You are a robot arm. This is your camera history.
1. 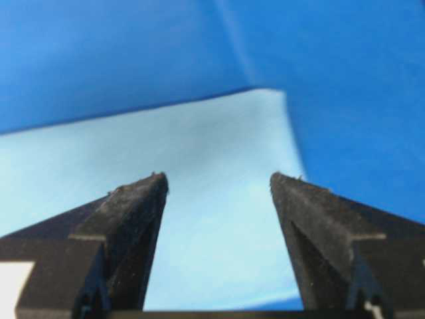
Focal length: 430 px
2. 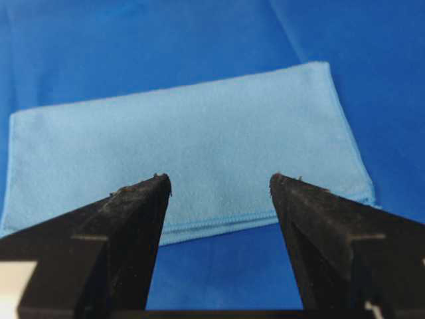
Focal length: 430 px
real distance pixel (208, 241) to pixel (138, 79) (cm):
18.4
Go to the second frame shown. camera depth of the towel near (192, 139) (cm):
37.0
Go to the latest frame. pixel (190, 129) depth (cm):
37.6
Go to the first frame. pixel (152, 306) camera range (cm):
26.7
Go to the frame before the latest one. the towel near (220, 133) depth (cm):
30.5
